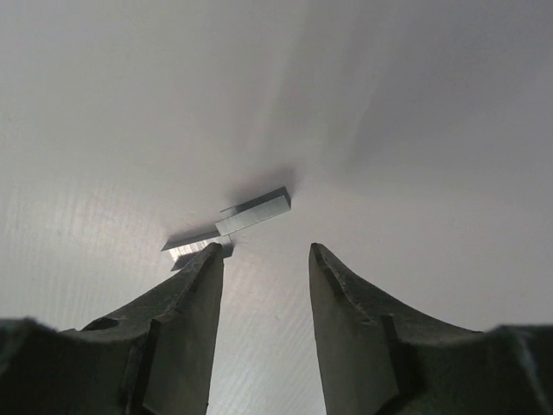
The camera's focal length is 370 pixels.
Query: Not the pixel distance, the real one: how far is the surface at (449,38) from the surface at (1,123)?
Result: The real-world distance between the surface at (449,38) and the surface at (1,123) is approximately 20.0 cm.
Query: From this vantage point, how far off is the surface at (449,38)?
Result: The range from the camera to the surface at (449,38) is 14.8 cm.
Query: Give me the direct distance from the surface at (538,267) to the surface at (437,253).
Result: Measured in 3D, the distance from the surface at (538,267) to the surface at (437,253) is 5.1 cm.
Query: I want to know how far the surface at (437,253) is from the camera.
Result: The surface at (437,253) appears at a camera distance of 18.5 cm.
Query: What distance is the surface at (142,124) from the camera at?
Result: The distance between the lens and the surface at (142,124) is 16.6 cm.
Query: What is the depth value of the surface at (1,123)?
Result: The z-distance from the camera to the surface at (1,123) is 16.9 cm.
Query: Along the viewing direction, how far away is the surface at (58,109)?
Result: In camera coordinates, the surface at (58,109) has a depth of 16.5 cm.
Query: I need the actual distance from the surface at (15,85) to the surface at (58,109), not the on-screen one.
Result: The surface at (15,85) and the surface at (58,109) are 2.1 cm apart.
